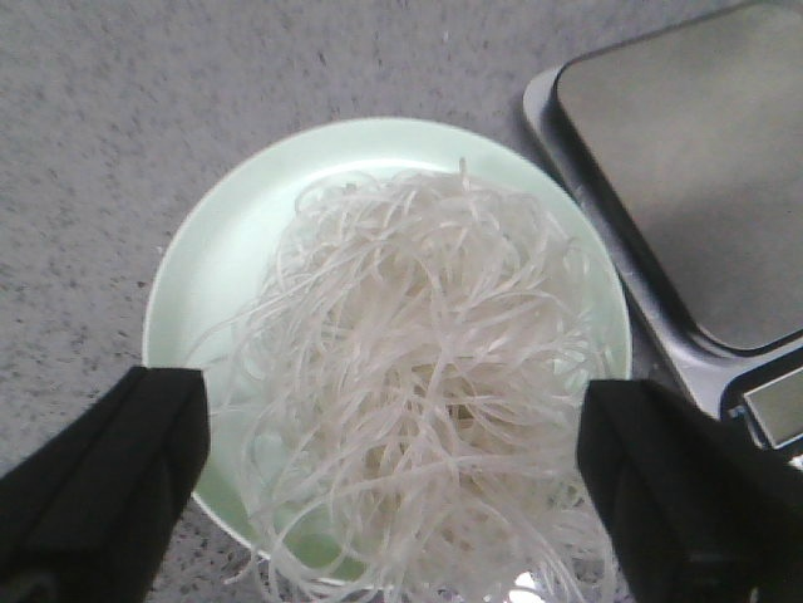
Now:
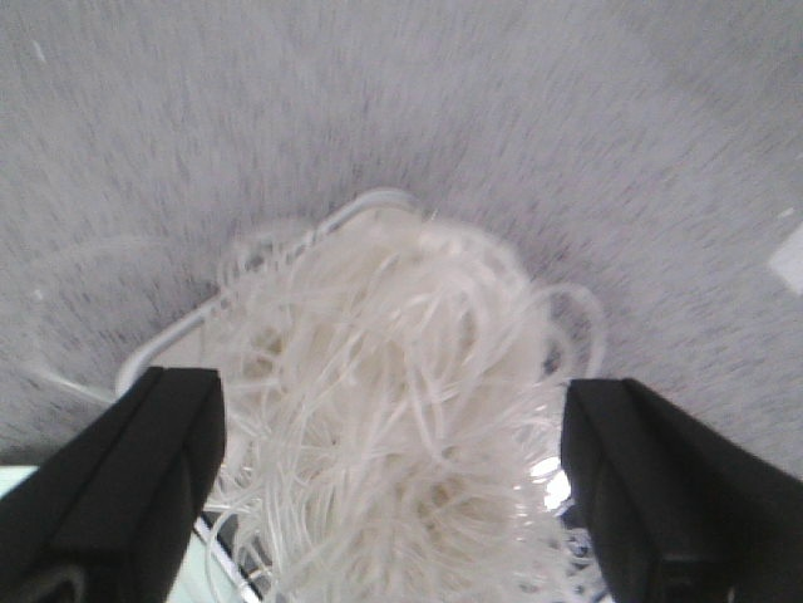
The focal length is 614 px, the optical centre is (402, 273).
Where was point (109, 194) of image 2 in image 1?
out of view
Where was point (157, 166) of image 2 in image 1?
out of view
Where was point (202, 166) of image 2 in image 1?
out of view
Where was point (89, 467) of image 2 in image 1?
on the gripper
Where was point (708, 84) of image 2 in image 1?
out of view
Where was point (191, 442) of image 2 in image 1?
on the gripper
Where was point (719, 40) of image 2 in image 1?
out of view
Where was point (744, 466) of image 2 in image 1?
on the gripper
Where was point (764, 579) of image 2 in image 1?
on the gripper
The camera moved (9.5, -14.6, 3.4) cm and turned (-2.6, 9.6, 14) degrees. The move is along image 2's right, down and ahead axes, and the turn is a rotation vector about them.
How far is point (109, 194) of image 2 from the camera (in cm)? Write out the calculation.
Same point in image 1: out of view, so can't triangulate
Depth ≈ 29.9 cm
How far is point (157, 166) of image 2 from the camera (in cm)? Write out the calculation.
Same point in image 1: out of view, so can't triangulate
Depth ≈ 30.7 cm
